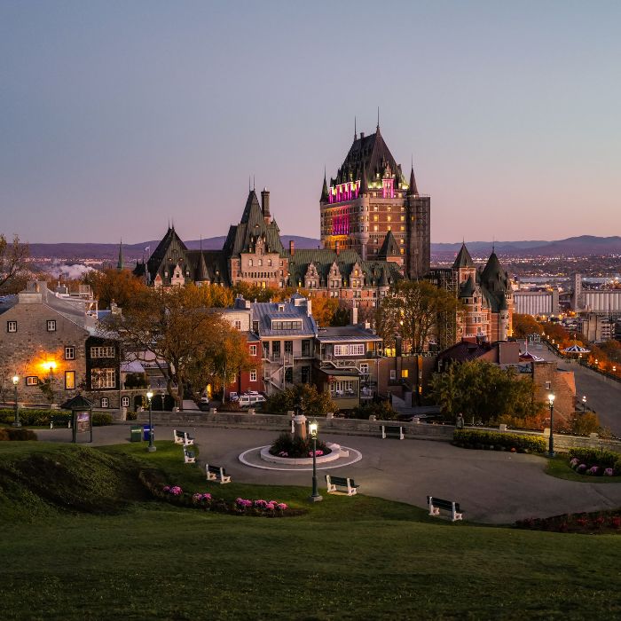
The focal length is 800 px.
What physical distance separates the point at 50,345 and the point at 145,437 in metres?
16.8

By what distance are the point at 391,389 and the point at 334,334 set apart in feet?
23.5

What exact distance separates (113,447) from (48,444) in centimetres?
701

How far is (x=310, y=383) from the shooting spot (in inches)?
2645

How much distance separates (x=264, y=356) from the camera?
6694 centimetres

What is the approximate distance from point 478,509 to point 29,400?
33304 mm

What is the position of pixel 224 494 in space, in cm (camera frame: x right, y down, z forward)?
(-303, 652, 2825)

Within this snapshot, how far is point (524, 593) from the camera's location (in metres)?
14.1

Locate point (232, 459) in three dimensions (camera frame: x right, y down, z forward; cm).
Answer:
(-333, 638, 3425)

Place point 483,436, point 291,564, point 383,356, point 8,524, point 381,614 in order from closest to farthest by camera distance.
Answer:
point 381,614 < point 291,564 < point 8,524 < point 483,436 < point 383,356

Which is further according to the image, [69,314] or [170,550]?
[69,314]

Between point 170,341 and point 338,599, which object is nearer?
point 338,599

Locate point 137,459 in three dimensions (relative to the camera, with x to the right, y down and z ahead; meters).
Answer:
(-7.03, 6.02, 32.31)

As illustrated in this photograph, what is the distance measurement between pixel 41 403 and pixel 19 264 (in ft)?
91.0

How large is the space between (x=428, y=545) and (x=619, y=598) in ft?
17.1

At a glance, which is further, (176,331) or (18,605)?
(176,331)

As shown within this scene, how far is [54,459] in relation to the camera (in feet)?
86.1

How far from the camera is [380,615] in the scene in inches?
510

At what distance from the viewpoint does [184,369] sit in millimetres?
51875

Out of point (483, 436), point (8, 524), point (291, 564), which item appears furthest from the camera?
point (483, 436)

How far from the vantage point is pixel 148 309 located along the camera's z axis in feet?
168

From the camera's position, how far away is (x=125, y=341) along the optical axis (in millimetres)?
51281

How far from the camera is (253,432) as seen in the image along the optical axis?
4059cm
